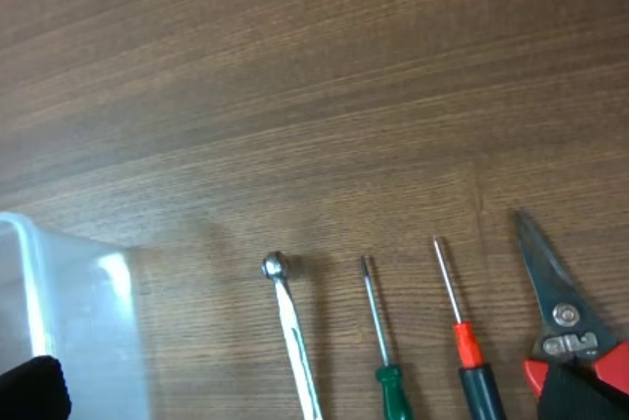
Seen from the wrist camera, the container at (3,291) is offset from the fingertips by 23 cm to the left.
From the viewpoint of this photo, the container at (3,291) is 37 cm away.
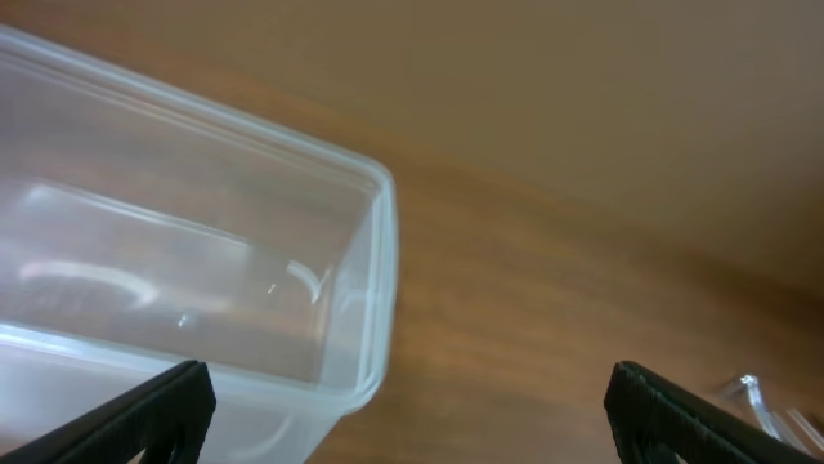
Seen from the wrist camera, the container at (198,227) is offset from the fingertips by 16 cm to the left.
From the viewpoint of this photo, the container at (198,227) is 32 cm away.
